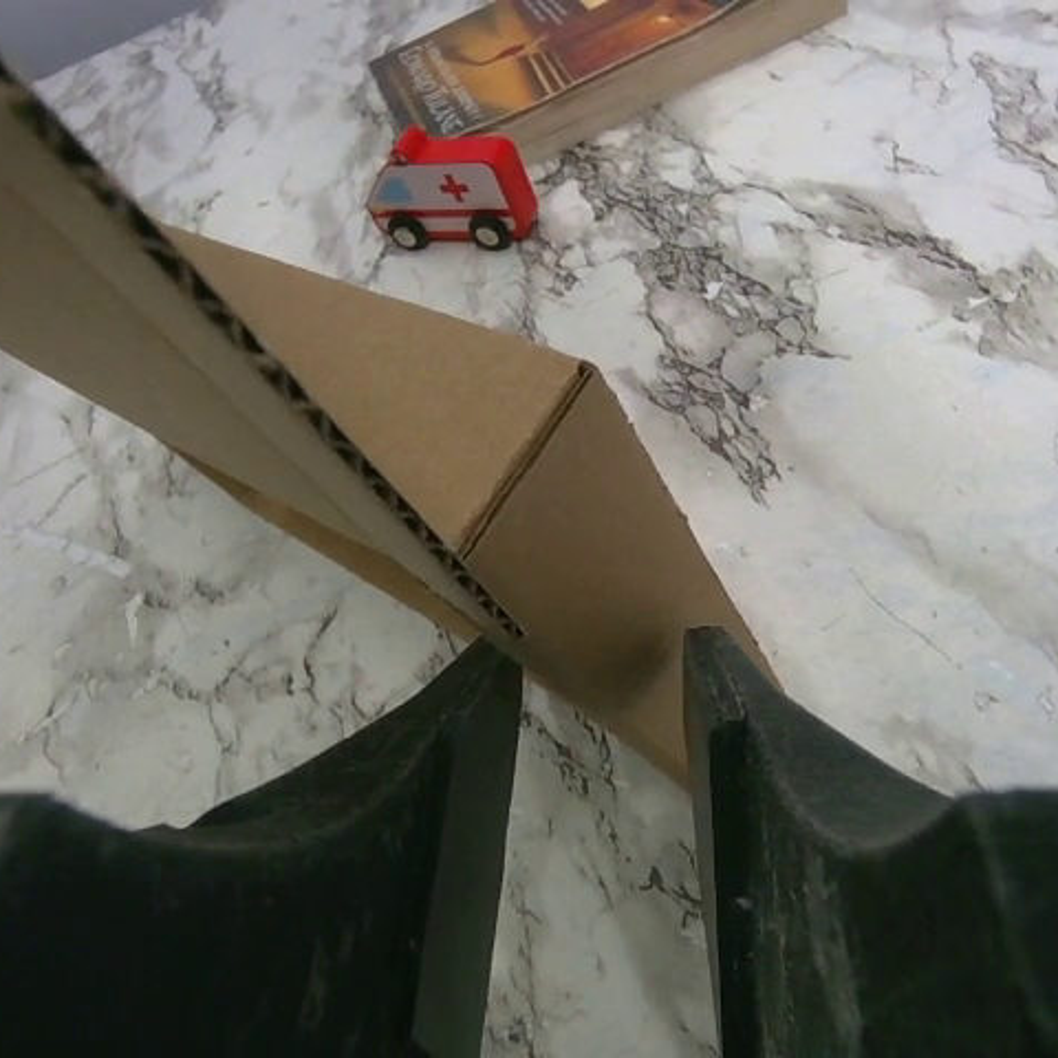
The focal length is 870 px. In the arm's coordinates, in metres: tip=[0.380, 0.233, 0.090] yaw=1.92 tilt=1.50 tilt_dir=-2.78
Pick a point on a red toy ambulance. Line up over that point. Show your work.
Red toy ambulance: at (450, 188)
Where the gripper would land: (601, 639)
Gap right in the image ≈ -0.072 m
Gap up in the image ≈ 0.224 m
Image right, in the arm's axes = (cos(yaw), sin(yaw)) = (cos(1.92), sin(1.92)) = (-0.342, 0.940)
Image up, in the arm's axes = (-sin(yaw), cos(yaw)) = (-0.940, -0.342)
Move = gap right × image right + gap up × image up = -0.072 × (-0.342, 0.940) + 0.224 × (-0.940, -0.342) = (-0.186, -0.144) m
Target = tip + move = (0.380, 0.233) + (-0.186, -0.144) = (0.194, 0.089) m
Length of the move = √((-0.186)² + (-0.144)²) = 0.235 m
Already lined up (within 0.02 m)? 0.235 ≥ 0.02, so no
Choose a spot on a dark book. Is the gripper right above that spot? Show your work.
Dark book: at (571, 45)
Where the gripper would land: (601, 639)
Gap right in the image ≈ -0.028 m
Gap up in the image ≈ 0.323 m
Image right, in the arm's axes = (cos(yaw), sin(yaw)) = (cos(1.92), sin(1.92)) = (-0.342, 0.940)
Image up, in the arm's axes = (-sin(yaw), cos(yaw)) = (-0.940, -0.342)
Move = gap right × image right + gap up × image up = -0.028 × (-0.342, 0.940) + 0.323 × (-0.940, -0.342) = (-0.294, -0.137) m
Target = tip + move = (0.380, 0.233) + (-0.294, -0.137) = (0.086, 0.096) m
Length of the move = √((-0.294)² + (-0.137)²) = 0.324 m
Lined up (within 0.02 m)? 0.324 ≥ 0.02, so no
